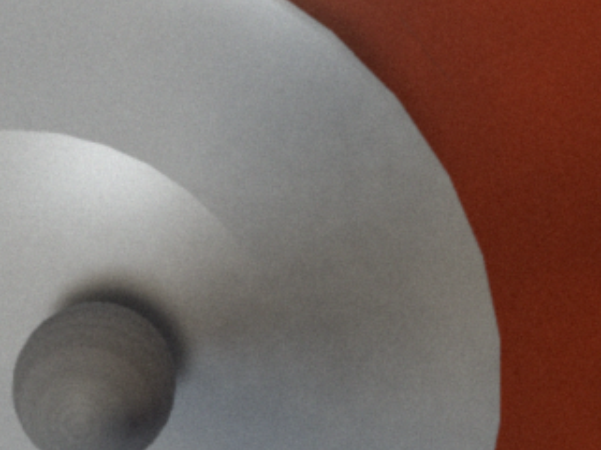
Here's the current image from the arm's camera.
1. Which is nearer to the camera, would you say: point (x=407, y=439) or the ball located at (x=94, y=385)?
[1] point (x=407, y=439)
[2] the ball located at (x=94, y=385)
2
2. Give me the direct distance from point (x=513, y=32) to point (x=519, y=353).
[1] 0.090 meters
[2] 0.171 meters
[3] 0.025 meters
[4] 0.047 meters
1
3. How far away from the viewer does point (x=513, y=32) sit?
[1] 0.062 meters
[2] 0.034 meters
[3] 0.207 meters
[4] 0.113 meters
3
